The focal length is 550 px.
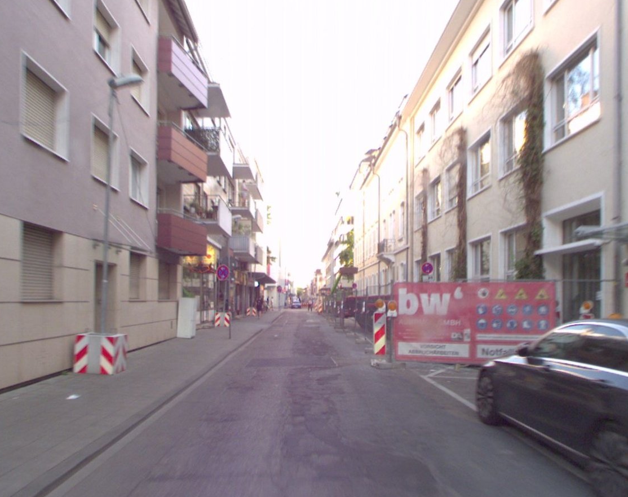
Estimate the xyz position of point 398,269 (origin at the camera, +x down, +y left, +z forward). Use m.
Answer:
(1.56, -5.86, 38.96)

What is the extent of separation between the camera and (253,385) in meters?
10.1

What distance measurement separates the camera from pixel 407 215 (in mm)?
35858

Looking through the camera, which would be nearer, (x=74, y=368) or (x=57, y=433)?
(x=57, y=433)

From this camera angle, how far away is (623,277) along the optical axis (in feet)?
39.7

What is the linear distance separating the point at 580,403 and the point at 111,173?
9.88 meters

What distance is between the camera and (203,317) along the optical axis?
2954 centimetres

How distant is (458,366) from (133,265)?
9.35 meters

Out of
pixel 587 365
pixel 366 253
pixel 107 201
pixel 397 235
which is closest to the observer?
pixel 587 365

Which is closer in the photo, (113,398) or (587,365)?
(587,365)

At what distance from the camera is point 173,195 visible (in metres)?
21.0

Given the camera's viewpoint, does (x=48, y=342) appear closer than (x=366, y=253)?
Yes

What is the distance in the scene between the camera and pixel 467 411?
25.1ft

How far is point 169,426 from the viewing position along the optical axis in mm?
6773

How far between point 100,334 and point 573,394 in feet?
29.8

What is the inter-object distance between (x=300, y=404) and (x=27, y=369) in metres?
4.80

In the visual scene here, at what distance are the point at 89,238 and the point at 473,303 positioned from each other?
8525 millimetres

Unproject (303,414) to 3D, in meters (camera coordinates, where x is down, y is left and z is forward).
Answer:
(2.26, 0.16, 7.37)

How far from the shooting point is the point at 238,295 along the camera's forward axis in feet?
144

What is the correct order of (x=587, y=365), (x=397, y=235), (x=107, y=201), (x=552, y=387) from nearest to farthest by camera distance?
1. (x=587, y=365)
2. (x=552, y=387)
3. (x=107, y=201)
4. (x=397, y=235)

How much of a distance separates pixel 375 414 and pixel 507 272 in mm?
13700

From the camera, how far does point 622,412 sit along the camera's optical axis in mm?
3888

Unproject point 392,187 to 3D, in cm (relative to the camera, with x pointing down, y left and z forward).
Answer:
(-453, -592, 4283)
